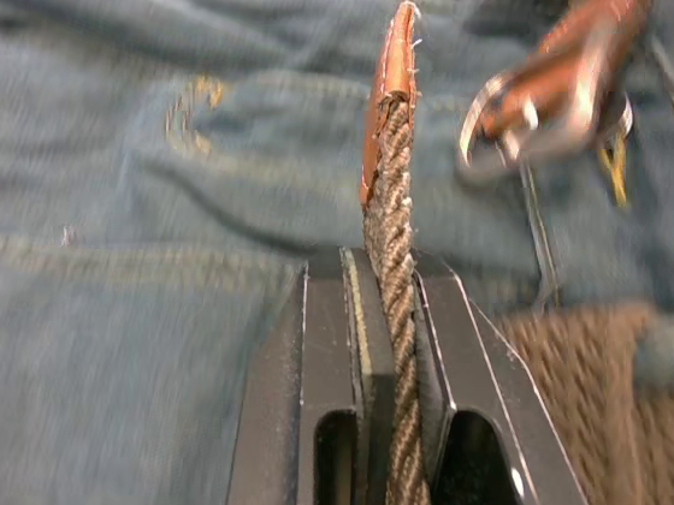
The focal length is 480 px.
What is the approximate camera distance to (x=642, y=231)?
113mm

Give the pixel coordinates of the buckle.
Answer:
(550, 99)

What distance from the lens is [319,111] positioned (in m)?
0.16

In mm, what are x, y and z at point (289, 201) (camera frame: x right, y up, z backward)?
(-15, 16, -145)

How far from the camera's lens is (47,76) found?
6.63 inches

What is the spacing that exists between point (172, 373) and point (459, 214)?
0.297 ft

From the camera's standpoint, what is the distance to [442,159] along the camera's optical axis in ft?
0.46

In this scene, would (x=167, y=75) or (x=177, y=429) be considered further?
(x=167, y=75)

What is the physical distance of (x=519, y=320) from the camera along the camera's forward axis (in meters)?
0.11

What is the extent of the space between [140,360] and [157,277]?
0.081ft

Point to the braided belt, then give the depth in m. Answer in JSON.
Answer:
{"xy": [391, 229], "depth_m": 0.076}

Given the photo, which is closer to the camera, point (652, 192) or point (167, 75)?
point (652, 192)

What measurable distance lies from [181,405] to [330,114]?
10.0 centimetres

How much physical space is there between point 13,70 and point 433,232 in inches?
6.34

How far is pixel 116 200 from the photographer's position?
0.512ft

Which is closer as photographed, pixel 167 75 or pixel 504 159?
pixel 504 159

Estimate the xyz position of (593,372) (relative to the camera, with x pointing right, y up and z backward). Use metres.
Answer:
(0.050, -0.023, -0.092)

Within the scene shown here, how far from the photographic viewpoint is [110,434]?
12.9 centimetres

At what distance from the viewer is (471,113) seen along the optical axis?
0.14 meters
